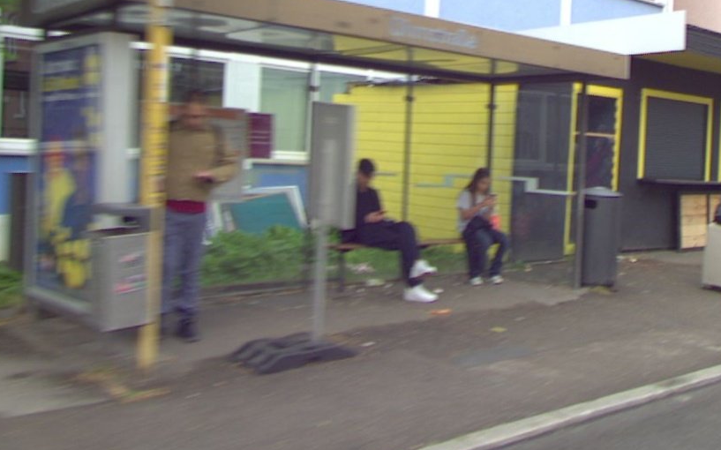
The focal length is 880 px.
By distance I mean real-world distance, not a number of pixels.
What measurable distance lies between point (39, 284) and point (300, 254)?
13.0ft

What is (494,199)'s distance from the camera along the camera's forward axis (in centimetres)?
945

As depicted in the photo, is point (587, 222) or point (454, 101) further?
point (454, 101)

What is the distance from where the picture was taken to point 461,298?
8.35 m

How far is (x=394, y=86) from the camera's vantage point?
12486mm

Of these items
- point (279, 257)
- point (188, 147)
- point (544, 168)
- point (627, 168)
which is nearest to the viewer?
point (188, 147)

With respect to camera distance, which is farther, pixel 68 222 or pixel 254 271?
pixel 68 222

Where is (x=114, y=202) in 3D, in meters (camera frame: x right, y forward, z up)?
(-1.62, 5.85, 0.15)

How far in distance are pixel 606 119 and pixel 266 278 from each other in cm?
594

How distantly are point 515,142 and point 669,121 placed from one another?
126 inches

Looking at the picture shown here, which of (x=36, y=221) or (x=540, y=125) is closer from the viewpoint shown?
(x=36, y=221)

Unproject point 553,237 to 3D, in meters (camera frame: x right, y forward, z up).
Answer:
(2.48, 11.14, -0.15)

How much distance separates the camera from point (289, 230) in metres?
11.8

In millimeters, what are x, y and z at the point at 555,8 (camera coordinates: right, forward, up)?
(3845, 16887, 4104)

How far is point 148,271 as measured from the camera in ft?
18.2

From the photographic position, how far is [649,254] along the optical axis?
474 inches

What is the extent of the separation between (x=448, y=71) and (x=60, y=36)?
179 inches

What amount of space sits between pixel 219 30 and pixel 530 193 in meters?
4.83

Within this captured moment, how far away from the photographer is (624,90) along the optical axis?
11830 mm

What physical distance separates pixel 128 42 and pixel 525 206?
19.9ft

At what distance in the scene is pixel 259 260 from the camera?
31.5 feet

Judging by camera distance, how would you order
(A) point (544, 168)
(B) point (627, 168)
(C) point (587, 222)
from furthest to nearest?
(B) point (627, 168)
(A) point (544, 168)
(C) point (587, 222)

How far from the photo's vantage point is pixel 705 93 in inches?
515
